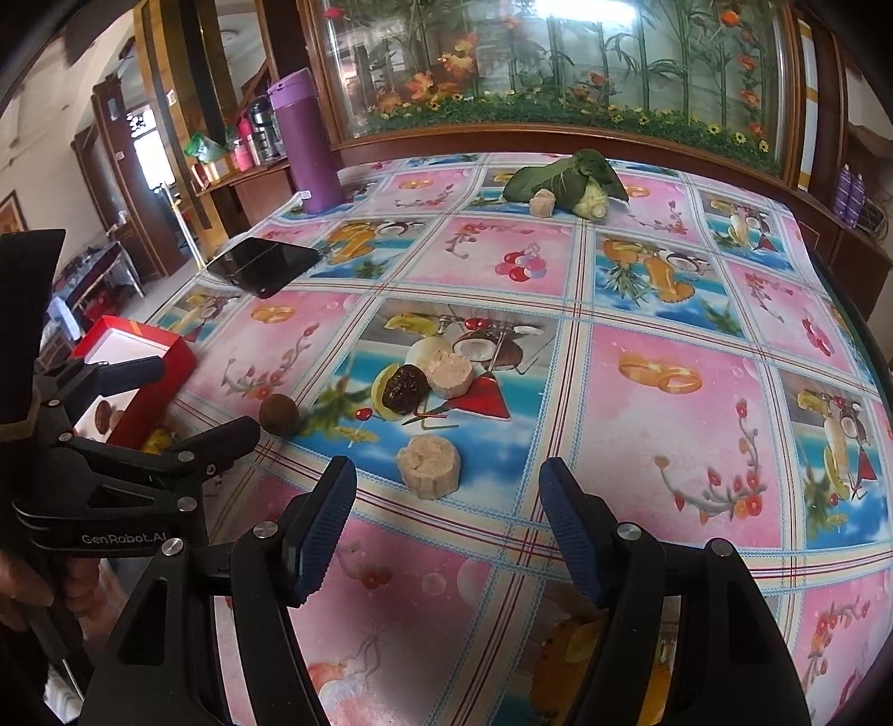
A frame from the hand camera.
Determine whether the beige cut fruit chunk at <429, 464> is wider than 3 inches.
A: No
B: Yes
A

